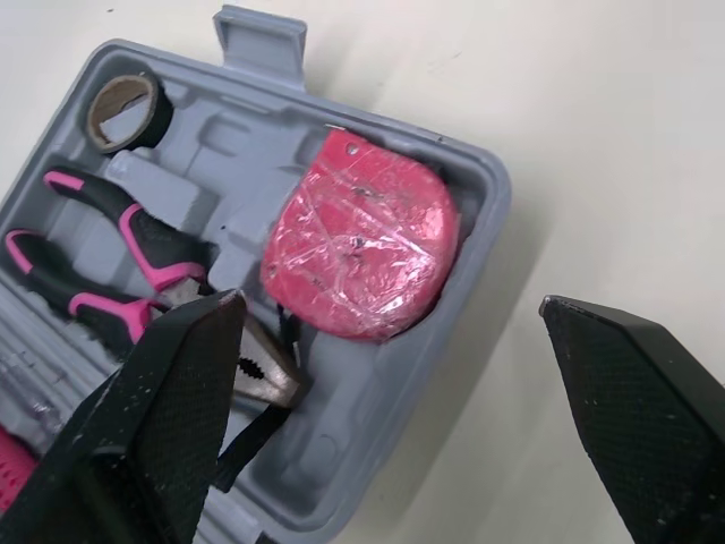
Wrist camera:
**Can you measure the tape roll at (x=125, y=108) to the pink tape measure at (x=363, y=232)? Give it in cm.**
14.3

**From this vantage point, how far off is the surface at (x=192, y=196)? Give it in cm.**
16.1

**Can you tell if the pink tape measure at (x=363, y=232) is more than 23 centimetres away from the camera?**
nope

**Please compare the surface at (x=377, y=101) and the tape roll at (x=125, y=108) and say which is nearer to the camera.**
surface at (x=377, y=101)

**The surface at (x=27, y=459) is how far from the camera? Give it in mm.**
164

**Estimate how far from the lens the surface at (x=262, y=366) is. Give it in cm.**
13.2

